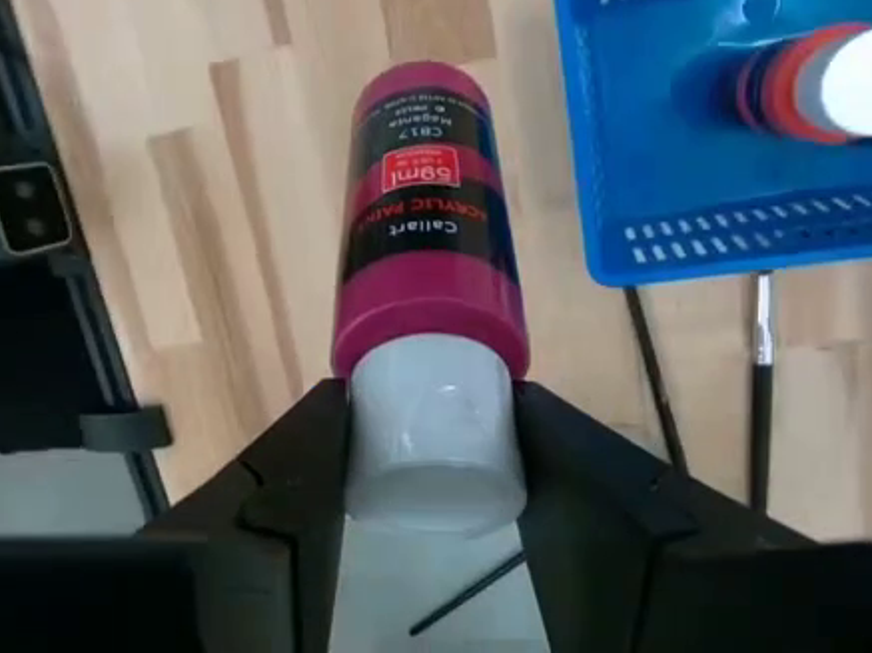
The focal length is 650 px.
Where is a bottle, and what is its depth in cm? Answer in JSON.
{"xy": [432, 322], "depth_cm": 10.2}
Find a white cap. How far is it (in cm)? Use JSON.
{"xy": [436, 464], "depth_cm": 8.8}
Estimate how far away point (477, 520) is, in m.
0.095
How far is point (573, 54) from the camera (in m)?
0.220
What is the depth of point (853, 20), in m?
0.244
